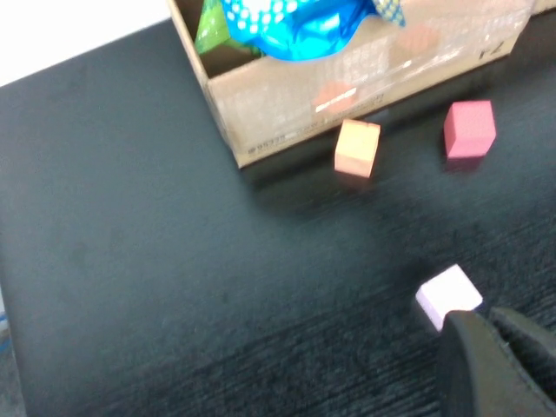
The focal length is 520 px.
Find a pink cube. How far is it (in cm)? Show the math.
Location: (470, 129)
Edge pixels: (468, 102), (471, 157)
Size in the image = √((471 − 468)² + (157 − 102)²) = 55 px
True size ≈ 5.4 cm
Distance from the camera = focal length × true size / size in the image = 520 × 5.4 / 55 = 51.1 cm
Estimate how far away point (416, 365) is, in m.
0.454
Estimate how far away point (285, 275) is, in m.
0.497
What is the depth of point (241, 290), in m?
0.497
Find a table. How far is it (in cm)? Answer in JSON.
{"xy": [131, 244], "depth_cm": 52.8}
